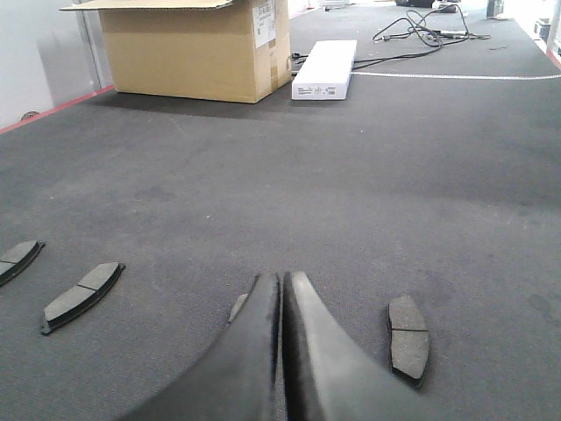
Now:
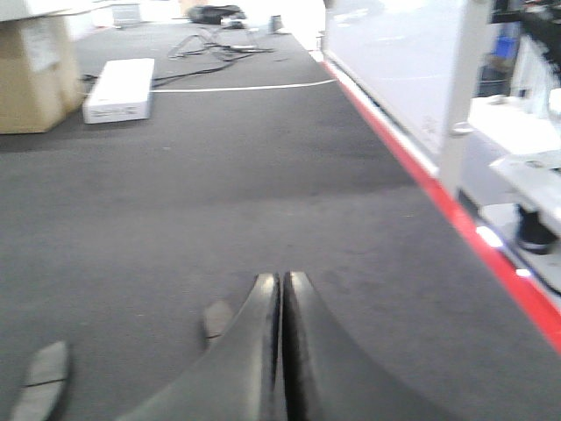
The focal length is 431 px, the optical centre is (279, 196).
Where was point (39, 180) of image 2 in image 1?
[248, 145]
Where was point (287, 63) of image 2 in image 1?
[504, 52]
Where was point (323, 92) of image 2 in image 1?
[547, 88]
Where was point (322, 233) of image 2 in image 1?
[531, 250]
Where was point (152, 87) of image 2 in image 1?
[353, 69]
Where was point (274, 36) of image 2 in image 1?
[492, 21]
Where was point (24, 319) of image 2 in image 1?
[229, 264]
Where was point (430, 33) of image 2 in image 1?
out of view
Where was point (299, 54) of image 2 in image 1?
[521, 43]
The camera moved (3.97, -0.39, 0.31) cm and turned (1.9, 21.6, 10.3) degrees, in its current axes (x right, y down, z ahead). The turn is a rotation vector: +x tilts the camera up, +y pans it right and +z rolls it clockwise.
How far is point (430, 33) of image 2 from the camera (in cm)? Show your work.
Match in image 1: out of view, so can't triangulate
Estimated depth ≈ 77.5 cm
